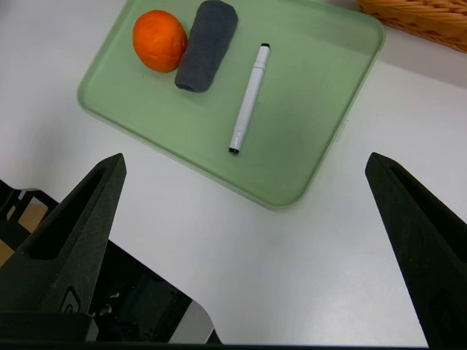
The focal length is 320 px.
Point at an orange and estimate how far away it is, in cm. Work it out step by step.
Pixel: (159, 37)
Endpoints: (133, 28), (184, 51)
Apparent span = √((184 − 133)² + (51 − 28)²) = 56 px
Physical span ≈ 7.0 cm
Distance = focal length × physical span / apparent span = 320 × 7.0 / 56 = 40.0 cm
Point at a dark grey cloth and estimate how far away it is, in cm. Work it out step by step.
Pixel: (216, 20)
Endpoints: (187, 40), (225, 53)
Apparent span = √((225 − 187)² + (53 − 40)²) = 40 px
Physical span ≈ 5.2 cm
Distance = focal length × physical span / apparent span = 320 × 5.2 / 40 = 41.6 cm
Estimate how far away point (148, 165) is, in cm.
44.3
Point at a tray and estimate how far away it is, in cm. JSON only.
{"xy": [324, 38], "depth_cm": 40.6}
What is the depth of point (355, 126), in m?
0.376
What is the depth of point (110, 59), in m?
0.498
